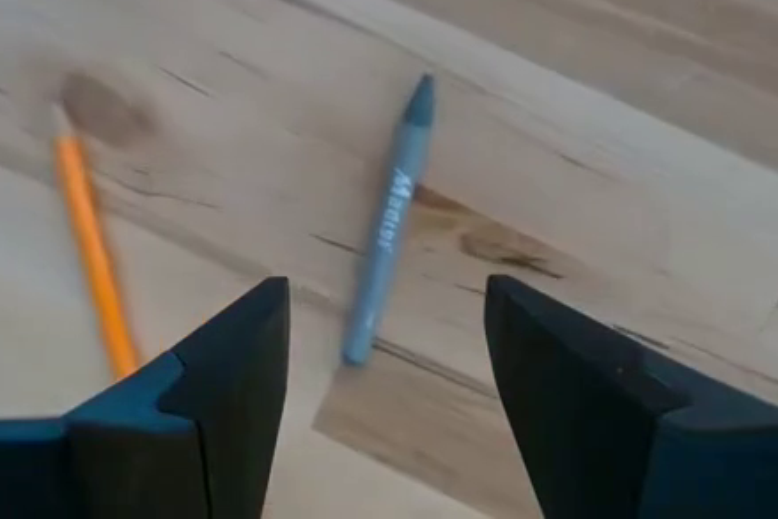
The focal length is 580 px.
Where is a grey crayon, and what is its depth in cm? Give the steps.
Position in the image: (387, 229)
Endpoints: (352, 364), (429, 74)
Apparent size = √((429 - 352)² + (364 - 74)²) = 300 px
Physical size ≈ 8.9 cm
Distance = focal length · physical size / apparent size = 580 · 8.9 / 300 = 17.2 cm
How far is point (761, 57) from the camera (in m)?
0.15
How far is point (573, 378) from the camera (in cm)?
7.4
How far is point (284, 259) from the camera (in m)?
0.18
